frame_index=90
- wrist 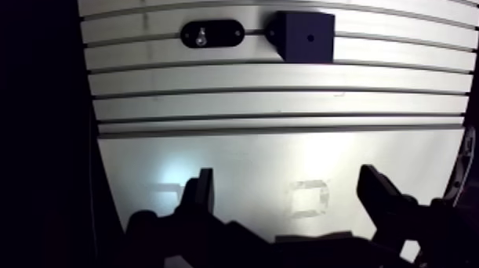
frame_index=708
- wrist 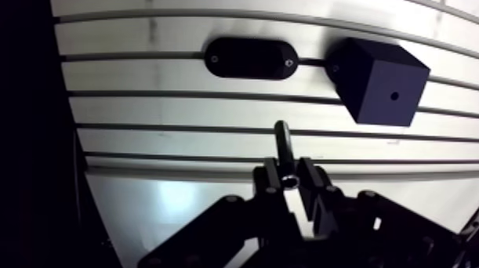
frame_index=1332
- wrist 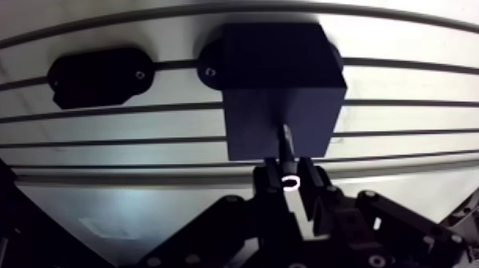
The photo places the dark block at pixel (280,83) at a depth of 6.7 in.
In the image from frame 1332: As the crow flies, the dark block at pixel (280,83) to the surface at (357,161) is 9.4 in.
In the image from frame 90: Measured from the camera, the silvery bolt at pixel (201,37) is 17.1 in away.
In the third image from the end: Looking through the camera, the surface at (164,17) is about 18.1 in away.
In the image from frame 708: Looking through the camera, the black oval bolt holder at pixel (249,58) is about 12.4 in away.
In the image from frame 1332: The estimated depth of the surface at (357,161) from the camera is 14.2 in.
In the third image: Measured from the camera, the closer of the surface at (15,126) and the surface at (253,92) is the surface at (253,92).
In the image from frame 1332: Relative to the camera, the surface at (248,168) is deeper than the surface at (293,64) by 7.3 in.
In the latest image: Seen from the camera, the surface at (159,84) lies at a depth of 10.1 in.
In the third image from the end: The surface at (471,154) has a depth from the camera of 22.1 in.
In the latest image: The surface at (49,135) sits 12.0 in from the camera.
